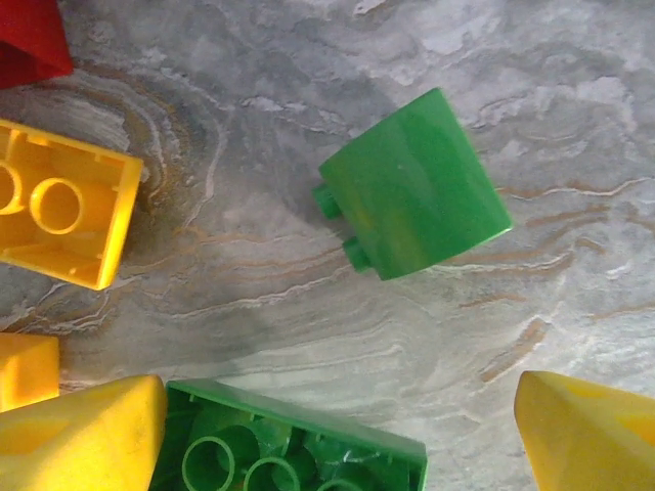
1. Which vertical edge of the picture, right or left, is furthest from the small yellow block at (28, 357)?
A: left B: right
B: right
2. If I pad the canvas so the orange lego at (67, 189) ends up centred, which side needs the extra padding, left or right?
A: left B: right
A: left
